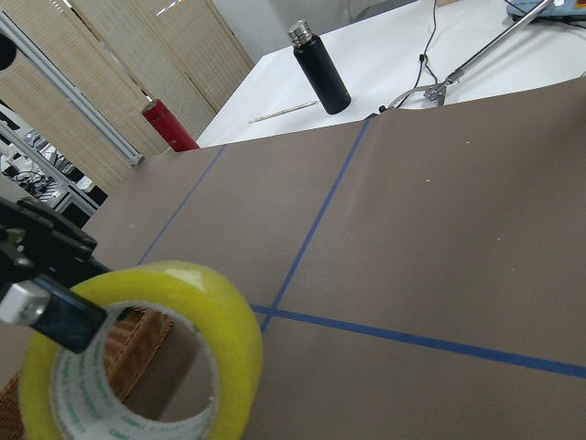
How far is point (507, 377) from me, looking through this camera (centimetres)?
~37.4 cm
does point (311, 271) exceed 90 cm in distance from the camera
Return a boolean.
false
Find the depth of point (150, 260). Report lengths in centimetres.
~85.0 cm
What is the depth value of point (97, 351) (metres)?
~0.272 m
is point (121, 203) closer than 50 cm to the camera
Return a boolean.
false
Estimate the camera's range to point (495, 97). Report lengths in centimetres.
~63.0 cm
